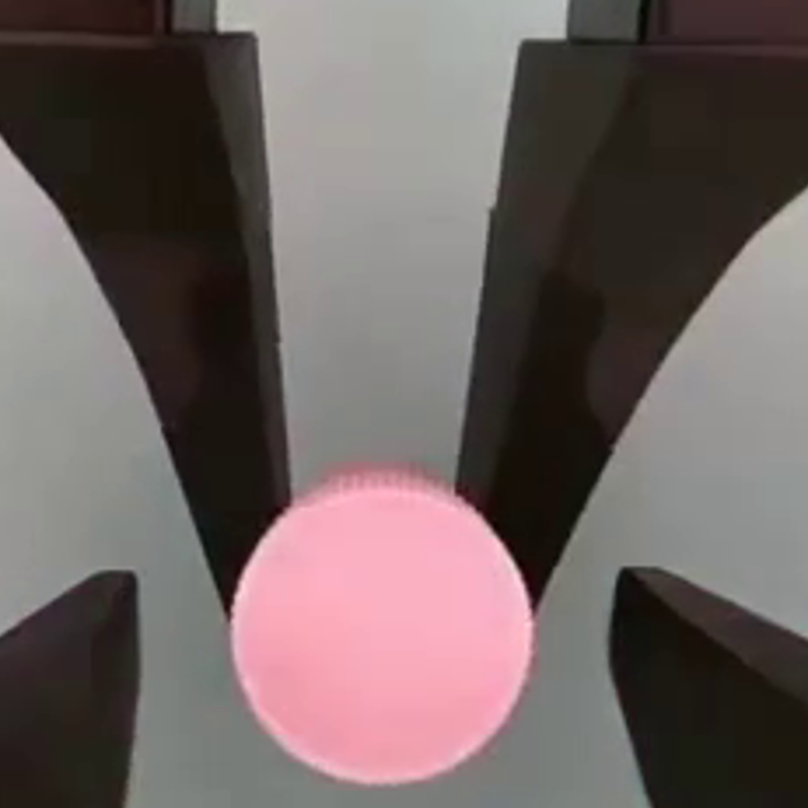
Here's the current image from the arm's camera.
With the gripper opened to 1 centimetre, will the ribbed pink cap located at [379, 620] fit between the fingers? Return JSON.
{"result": false}
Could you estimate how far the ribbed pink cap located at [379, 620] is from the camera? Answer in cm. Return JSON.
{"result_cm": 10.2}
